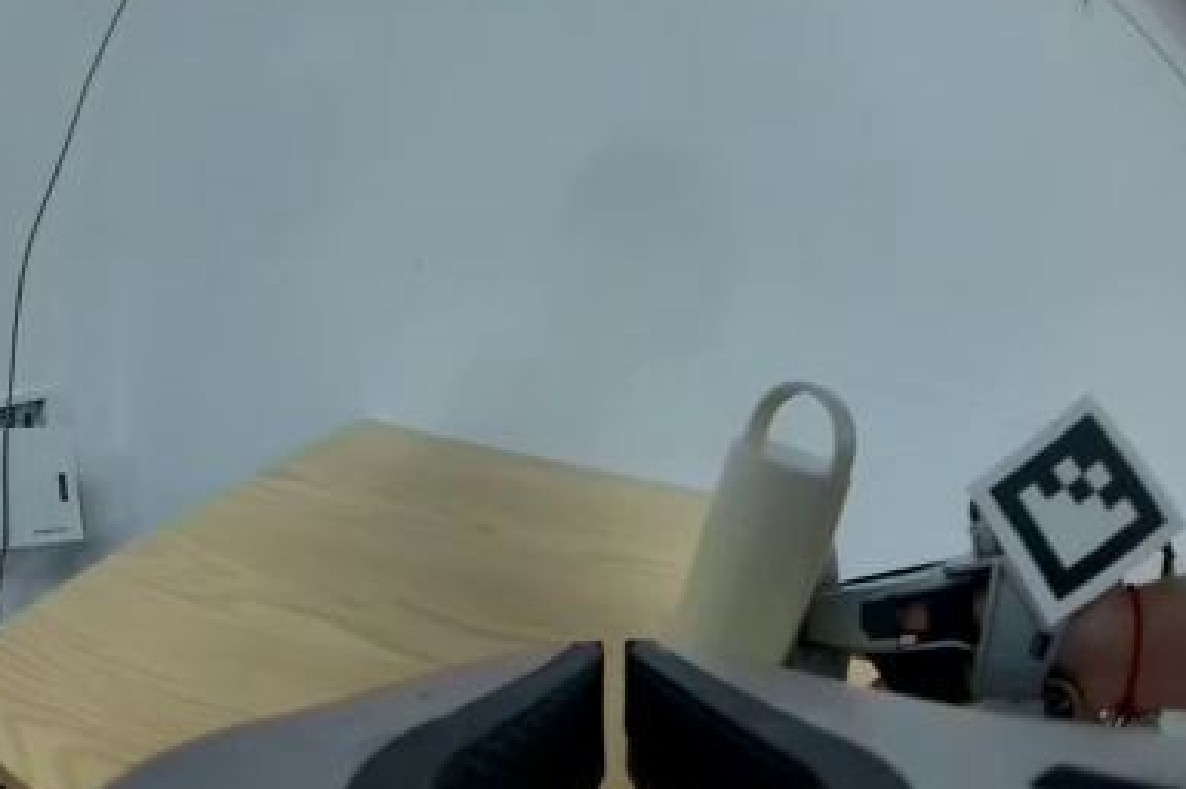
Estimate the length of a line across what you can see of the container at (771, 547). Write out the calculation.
Physical size ≈ 5.9 cm
Edges: (710, 502), (832, 554)
Size in pixels = sqrt((832 - 710)^2 + (554 - 502)^2) = 133 px
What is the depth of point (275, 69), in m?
0.549
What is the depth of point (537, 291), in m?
0.643
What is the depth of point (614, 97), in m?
0.595
